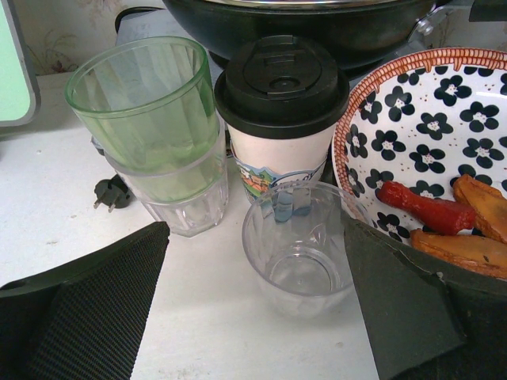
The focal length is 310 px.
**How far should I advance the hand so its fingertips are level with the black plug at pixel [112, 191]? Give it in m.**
0.09

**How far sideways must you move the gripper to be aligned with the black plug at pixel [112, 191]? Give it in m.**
0.12 to the left

